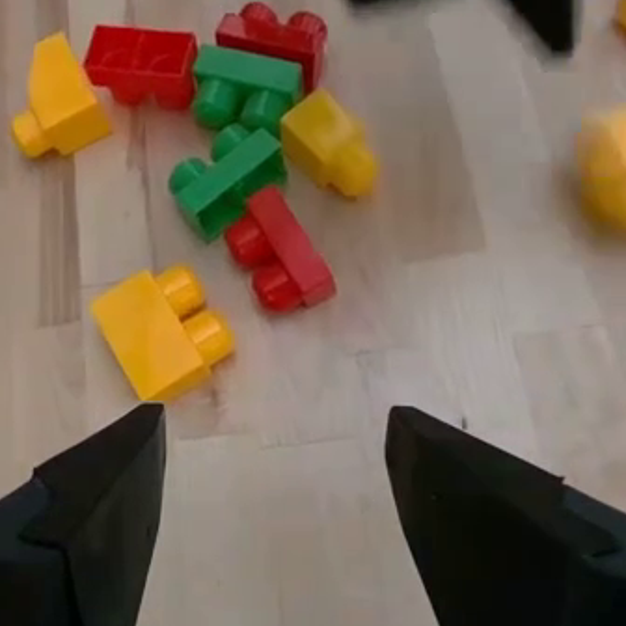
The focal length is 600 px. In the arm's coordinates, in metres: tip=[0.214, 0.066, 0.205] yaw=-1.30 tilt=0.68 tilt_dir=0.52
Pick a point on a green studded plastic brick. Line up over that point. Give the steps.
Green studded plastic brick: pixel (250, 84)
Where the gripper would land: (327, 479)
Error right in the image: about -0.032 m
Error up in the image: about 0.220 m
Image right, in the arm's axes = (cos(yaw), sin(yaw)) = (cos(-1.30), sin(-1.30)) = (0.267, -0.964)
Image up, in the arm's axes = (-sin(yaw), cos(yaw)) = (0.964, 0.267)
Move = error right * image right + error up * image up = -0.032 * (0.267, -0.964) + 0.220 * (0.964, 0.267) = (0.204, 0.090) m
Target = tip + move = (0.214, 0.066) + (0.204, 0.090) = (0.418, 0.156) m
Distance to move = sqrt(0.204^2 + 0.090^2) = 0.223 m
Lined up before moving (within 0.02 m)? 0.223 >= 0.02, so no
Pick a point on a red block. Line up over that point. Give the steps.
Red block: pixel (267, 237)
Where the gripper would land: (327, 479)
Error right in the image: about -0.025 m
Error up in the image: about 0.123 m
Image right, in the arm's axes = (cos(yaw), sin(yaw)) = (cos(-1.30), sin(-1.30)) = (0.267, -0.964)
Image up, in the arm's axes = (-sin(yaw), cos(yaw)) = (0.964, 0.267)
Move = error right * image right + error up * image up = -0.025 * (0.267, -0.964) + 0.123 * (0.964, 0.267) = (0.112, 0.057) m
Target = tip + move = (0.214, 0.066) + (0.112, 0.057) = (0.326, 0.123) m
Distance to move = sqrt(0.112^2 + 0.057^2) = 0.126 m
Lined up before moving (within 0.02 m)? 0.126 >= 0.02, so no
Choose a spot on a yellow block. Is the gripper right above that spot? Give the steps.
Yellow block: pixel (64, 122)
Where the gripper would land: (327, 479)
Error right in the image: about -0.145 m
Error up in the image: about 0.207 m
Image right, in the arm's axes = (cos(yaw), sin(yaw)) = (cos(-1.30), sin(-1.30)) = (0.267, -0.964)
Image up, in the arm's axes = (-sin(yaw), cos(yaw)) = (0.964, 0.267)
Move = error right * image right + error up * image up = -0.145 * (0.267, -0.964) + 0.207 * (0.964, 0.267) = (0.161, 0.195) m
Target = tip + move = (0.214, 0.066) + (0.161, 0.195) = (0.375, 0.261) m
Distance to move = sqrt(0.161^2 + 0.195^2) = 0.253 m
Lined up (within 0.02 m)? 0.253 >= 0.02, so no
